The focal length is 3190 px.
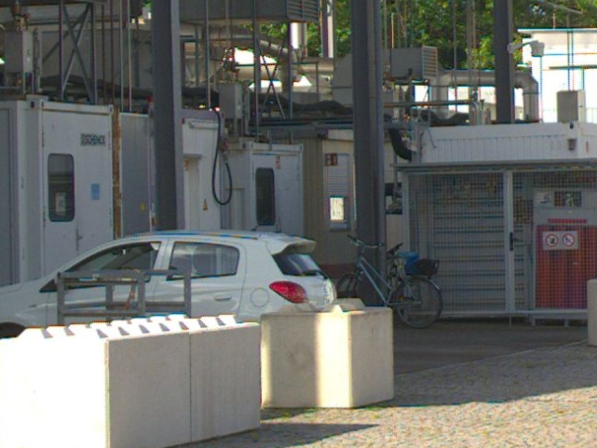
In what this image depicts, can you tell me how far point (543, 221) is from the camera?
4458cm

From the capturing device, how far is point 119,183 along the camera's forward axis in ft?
132

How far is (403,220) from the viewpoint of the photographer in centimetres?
4489

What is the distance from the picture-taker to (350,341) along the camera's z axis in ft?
88.1

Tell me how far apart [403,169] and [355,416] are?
19.4m

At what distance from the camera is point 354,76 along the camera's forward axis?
56045 millimetres

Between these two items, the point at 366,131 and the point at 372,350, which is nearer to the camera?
the point at 372,350

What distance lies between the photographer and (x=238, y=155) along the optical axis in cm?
4456

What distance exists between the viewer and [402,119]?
147 ft

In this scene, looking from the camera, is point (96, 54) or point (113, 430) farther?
point (96, 54)

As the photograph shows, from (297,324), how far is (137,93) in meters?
16.4

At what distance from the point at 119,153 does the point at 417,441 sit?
17721 millimetres

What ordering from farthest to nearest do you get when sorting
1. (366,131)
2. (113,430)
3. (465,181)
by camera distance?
(366,131), (465,181), (113,430)

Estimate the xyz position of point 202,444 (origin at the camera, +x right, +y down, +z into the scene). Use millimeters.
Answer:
(-674, 1542, 22504)

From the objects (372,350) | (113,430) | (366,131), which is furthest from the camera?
(366,131)

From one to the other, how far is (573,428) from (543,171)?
799 inches

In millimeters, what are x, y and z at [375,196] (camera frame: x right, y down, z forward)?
(1233, -434, 50659)

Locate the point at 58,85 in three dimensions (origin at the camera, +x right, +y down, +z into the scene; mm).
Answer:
(-2965, -1707, 39470)

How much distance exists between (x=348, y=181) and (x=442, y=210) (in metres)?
4.43

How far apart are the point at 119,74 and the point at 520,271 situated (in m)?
7.79

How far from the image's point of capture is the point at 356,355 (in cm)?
2684

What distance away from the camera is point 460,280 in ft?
144

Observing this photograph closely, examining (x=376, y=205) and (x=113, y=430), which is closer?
(x=113, y=430)
